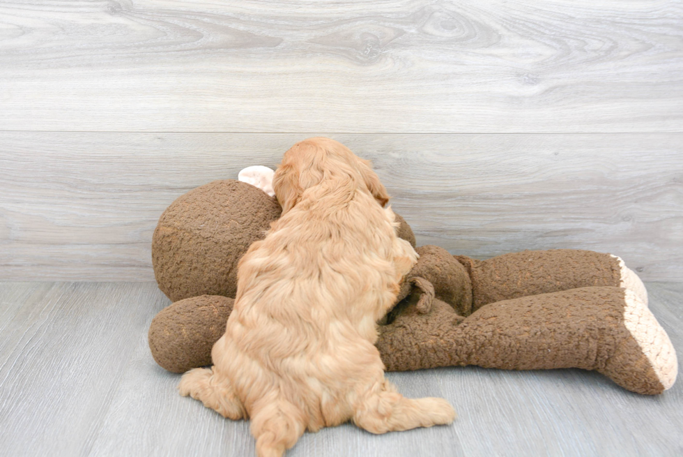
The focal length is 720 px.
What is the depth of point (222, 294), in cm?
90.5
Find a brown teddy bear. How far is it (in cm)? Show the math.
Pixel: (428, 298)
Endpoints: (152, 261), (667, 336)
Size in the image = √((667 − 152)² + (336 − 261)²) = 520 px
Actual size ≈ 62.0 cm
Depth = focal length × actual size / size in the image = 720 × 62.0 / 520 = 85.8 cm
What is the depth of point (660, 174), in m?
1.033
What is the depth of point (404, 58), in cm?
97.4
